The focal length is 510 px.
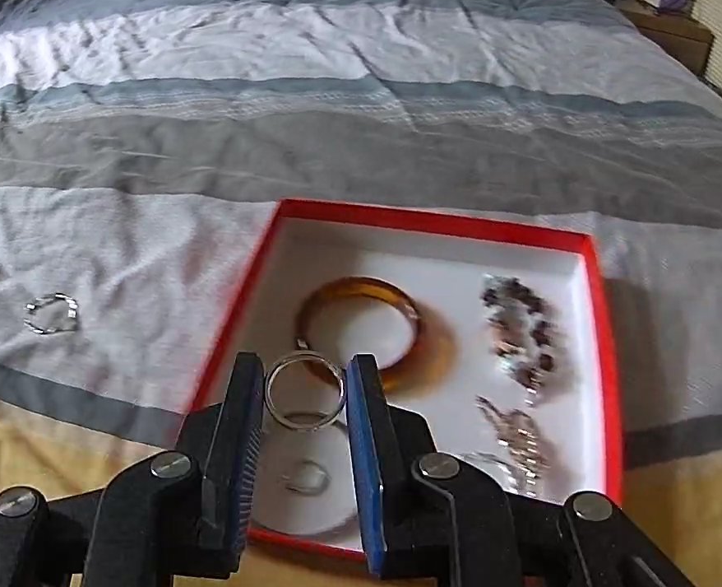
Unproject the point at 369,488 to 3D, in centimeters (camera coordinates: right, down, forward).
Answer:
(0.2, 3.2, 8.0)

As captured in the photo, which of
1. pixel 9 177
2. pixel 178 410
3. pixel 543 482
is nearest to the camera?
pixel 543 482

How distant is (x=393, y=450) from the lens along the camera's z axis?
87 mm

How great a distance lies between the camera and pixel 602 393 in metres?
0.245

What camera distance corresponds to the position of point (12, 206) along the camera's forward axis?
368 millimetres

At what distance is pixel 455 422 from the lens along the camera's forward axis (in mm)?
263

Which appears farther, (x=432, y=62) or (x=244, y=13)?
(x=244, y=13)

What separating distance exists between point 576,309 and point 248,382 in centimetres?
25.7

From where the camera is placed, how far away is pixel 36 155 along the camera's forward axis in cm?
43.1

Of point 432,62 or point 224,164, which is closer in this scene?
point 224,164

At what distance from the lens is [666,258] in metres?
0.340

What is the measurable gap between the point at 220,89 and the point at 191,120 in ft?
0.283

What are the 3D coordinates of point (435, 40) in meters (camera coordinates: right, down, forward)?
(0.114, -0.354, 0.655)

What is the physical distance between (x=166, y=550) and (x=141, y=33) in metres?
0.855

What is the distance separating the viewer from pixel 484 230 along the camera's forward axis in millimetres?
313

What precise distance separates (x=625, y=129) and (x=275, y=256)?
425 millimetres

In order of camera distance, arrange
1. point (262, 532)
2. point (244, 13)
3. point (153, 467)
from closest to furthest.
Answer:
point (153, 467) → point (262, 532) → point (244, 13)

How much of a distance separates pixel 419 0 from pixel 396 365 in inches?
30.77

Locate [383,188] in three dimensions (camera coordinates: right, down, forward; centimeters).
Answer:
(1.8, -8.2, 39.3)

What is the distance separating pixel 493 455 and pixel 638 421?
90 mm

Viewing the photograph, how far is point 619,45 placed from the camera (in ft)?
2.284

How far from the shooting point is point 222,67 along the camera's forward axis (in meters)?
0.585

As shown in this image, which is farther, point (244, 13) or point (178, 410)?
point (244, 13)
